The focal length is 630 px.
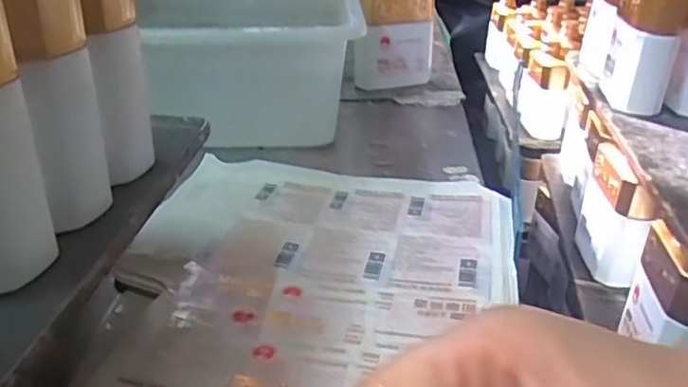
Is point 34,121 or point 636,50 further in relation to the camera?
point 636,50

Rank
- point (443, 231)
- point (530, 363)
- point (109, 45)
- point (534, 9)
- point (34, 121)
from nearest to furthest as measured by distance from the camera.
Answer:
point (530, 363), point (34, 121), point (109, 45), point (443, 231), point (534, 9)

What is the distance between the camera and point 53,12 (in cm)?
29.1

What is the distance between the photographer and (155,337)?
43.2cm

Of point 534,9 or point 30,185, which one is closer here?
point 30,185

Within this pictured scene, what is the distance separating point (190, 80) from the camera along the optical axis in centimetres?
70.5

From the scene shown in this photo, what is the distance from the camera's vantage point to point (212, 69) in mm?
690

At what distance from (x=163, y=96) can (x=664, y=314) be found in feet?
1.813

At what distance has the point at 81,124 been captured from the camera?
1.062 ft

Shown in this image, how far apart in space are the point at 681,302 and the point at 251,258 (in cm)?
35.2

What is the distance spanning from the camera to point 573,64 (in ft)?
3.046

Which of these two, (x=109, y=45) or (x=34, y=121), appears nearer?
(x=34, y=121)

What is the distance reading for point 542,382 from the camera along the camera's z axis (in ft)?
0.485

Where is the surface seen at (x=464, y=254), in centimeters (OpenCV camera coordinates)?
(9.9, 5.0, 51.9)

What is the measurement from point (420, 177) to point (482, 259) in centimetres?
16.5

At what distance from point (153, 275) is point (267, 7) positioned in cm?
78.4

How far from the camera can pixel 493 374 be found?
0.150 metres

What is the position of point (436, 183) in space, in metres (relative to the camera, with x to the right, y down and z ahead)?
(0.093, -0.010, 0.635)

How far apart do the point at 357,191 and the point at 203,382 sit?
277 mm

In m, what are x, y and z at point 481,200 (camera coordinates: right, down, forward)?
(0.130, 0.007, 0.595)

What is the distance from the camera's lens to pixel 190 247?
53.2cm

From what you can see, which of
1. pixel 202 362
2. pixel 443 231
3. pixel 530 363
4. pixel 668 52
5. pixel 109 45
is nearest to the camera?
pixel 530 363

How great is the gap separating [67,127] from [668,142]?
1.852 feet
